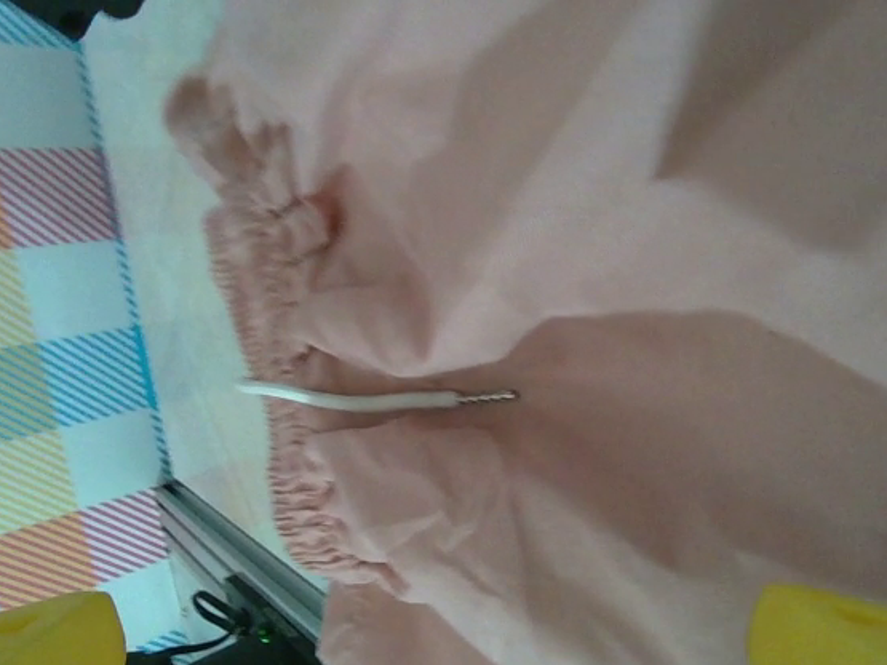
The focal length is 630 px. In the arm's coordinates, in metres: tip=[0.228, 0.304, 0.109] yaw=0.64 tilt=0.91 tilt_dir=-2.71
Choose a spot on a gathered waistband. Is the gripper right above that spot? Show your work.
Gathered waistband: pixel (262, 304)
Where the gripper would land: (739, 459)
Offset right in the picture ≈ -0.151 m
Offset up in the picture ≈ 0.025 m
Picture right, in the arm's axes = (cos(yaw), sin(yaw)) = (cos(0.64), sin(0.64)) = (0.802, 0.597)
Picture up, in the arm's axes = (-sin(yaw), cos(yaw)) = (-0.597, 0.802)
Move = offset right × picture right + offset up × picture up = -0.151 × (0.802, 0.597) + 0.025 × (-0.597, 0.802) = (-0.136, -0.070) m
Target = tip + move = (0.228, 0.304) + (-0.136, -0.070) = (0.092, 0.234) m
Length of the move = √((-0.136)² + (-0.070)²) = 0.153 m
Lined up (within 0.02 m)? 0.153 ≥ 0.02, so no
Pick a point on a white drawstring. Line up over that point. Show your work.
White drawstring: pixel (366, 402)
Where the gripper would land: (739, 459)
Offset right in the picture ≈ -0.094 m
Offset up in the picture ≈ 0.000 m
Picture right, in the arm's axes = (cos(yaw), sin(yaw)) = (cos(0.64), sin(0.64)) = (0.802, 0.597)
Picture up, in the arm's axes = (-sin(yaw), cos(yaw)) = (-0.597, 0.802)
Move = offset right × picture right + offset up × picture up = -0.094 × (0.802, 0.597) + 0.000 × (-0.597, 0.802) = (-0.075, -0.056) m
Target = tip + move = (0.228, 0.304) + (-0.075, -0.056) = (0.153, 0.248) m
Length of the move = √((-0.075)² + (-0.056)²) = 0.094 m
Lined up before moving (within 0.02 m)? 0.094 ≥ 0.02, so no
